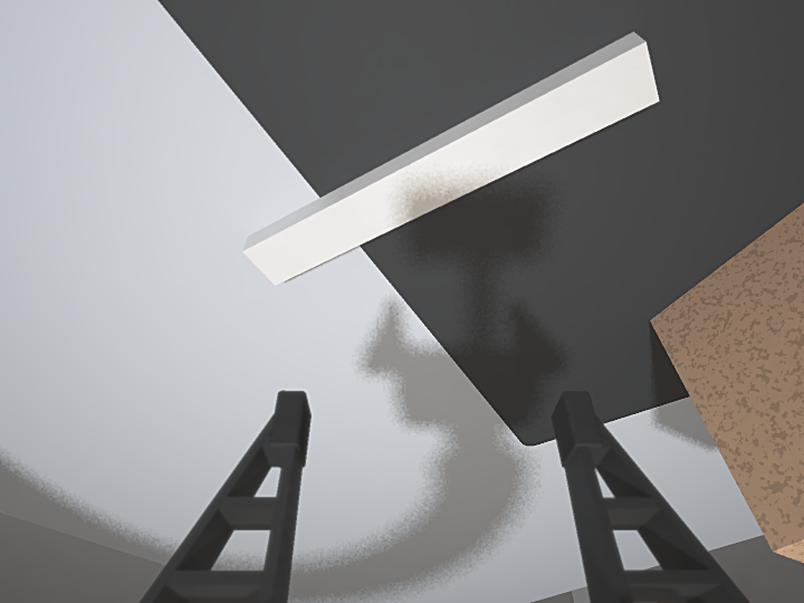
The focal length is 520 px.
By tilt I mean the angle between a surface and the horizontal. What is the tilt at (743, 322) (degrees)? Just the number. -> 90
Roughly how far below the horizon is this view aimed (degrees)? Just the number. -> 48
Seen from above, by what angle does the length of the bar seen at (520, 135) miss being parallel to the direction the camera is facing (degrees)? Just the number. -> 62
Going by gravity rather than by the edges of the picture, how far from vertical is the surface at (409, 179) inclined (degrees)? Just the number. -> 90
